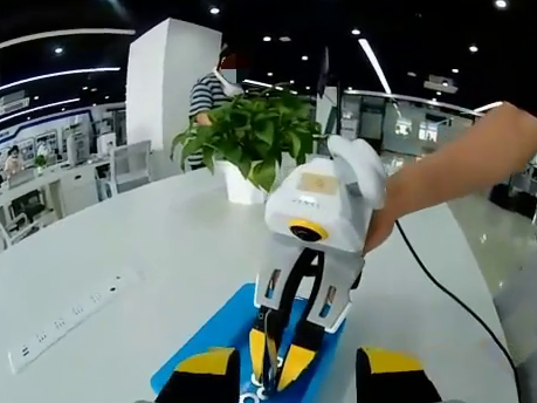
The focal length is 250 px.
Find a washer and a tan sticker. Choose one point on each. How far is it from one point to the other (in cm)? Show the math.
Washer: pixel (248, 401), depth ≈ 19.3 cm
Tan sticker: pixel (312, 182), depth ≈ 15.6 cm
Offset across the image ≈ 19.7 cm
Depth offset = 19.3 - 15.6 = 3.7 cm
Distance = √(offset across the image² + depth offset²) = √(19.7² + 3.7²) = 20.0 cm
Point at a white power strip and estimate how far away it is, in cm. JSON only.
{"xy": [108, 289], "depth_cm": 31.2}
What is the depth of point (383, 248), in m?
0.484
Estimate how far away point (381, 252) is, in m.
0.472
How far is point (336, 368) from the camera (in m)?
0.237
